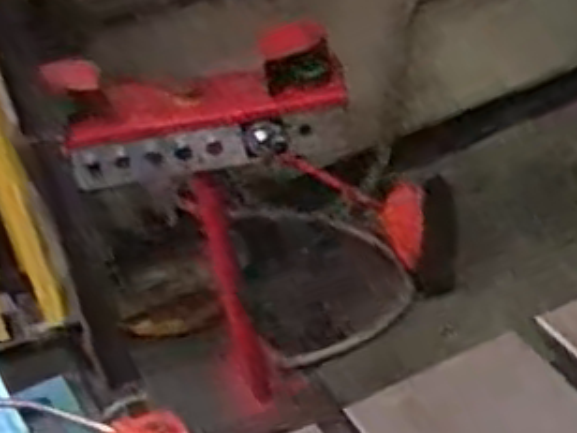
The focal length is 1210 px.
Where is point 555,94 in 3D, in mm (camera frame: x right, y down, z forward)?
(540, -247, 2416)

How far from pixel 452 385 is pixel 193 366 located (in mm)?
1467

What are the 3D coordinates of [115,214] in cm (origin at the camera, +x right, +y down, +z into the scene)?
(-31.7, -0.3, 224.7)

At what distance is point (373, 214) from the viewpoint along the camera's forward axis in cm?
245.8

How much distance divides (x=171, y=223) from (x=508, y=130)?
2.299 feet

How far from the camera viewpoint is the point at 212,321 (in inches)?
87.86

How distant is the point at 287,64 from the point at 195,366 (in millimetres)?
727

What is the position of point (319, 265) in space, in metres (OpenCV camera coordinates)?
(0.061, 0.096, 2.382)

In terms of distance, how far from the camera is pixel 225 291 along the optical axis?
7.321ft

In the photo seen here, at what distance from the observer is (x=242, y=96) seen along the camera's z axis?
1743 mm

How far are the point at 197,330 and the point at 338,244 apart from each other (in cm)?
37.2

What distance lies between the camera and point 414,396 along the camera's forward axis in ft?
2.775

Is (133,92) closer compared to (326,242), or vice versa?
(133,92)

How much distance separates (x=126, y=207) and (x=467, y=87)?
2.302 feet

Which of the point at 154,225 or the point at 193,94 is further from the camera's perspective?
the point at 154,225

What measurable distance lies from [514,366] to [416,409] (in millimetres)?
78

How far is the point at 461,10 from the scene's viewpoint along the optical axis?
2.276m

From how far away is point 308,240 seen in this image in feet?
7.927

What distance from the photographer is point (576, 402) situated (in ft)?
2.688

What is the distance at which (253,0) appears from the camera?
2.166 meters
